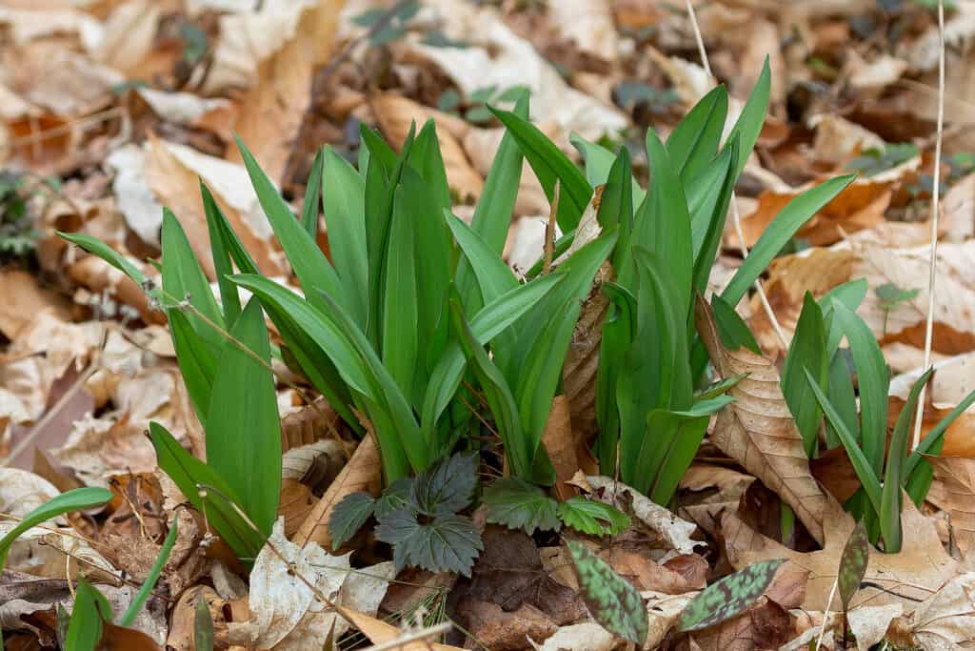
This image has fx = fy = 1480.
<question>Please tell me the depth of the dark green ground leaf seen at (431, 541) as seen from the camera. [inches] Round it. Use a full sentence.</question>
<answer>Relative to the camera, the dark green ground leaf seen at (431, 541) sits at a depth of 31in.</answer>
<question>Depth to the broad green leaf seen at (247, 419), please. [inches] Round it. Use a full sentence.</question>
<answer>As far as I can tell, the broad green leaf seen at (247, 419) is 31in from the camera.</answer>
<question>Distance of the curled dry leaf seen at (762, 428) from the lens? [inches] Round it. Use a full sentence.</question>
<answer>In camera coordinates, the curled dry leaf seen at (762, 428) has a depth of 33in.</answer>
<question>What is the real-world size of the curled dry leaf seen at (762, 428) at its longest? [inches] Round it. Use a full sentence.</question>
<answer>At its longest, the curled dry leaf seen at (762, 428) measures roughly 6in.</answer>
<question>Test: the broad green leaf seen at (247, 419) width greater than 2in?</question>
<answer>no</answer>
